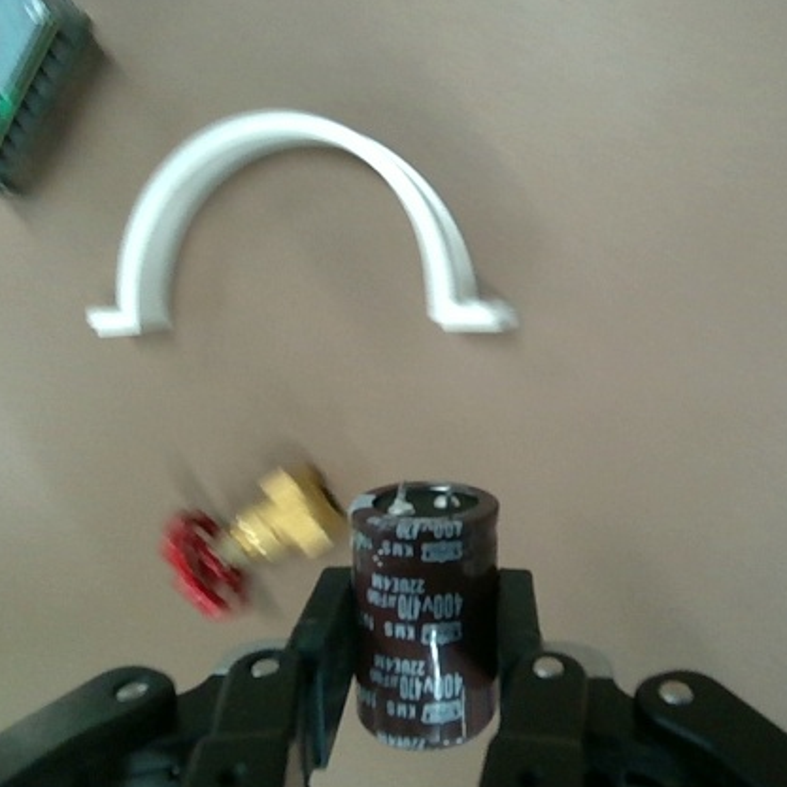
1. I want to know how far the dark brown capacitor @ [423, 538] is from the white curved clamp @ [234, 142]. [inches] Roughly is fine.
Approximately 10 inches.
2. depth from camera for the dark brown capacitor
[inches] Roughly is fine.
Approximately 5 inches.
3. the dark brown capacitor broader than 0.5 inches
Yes.
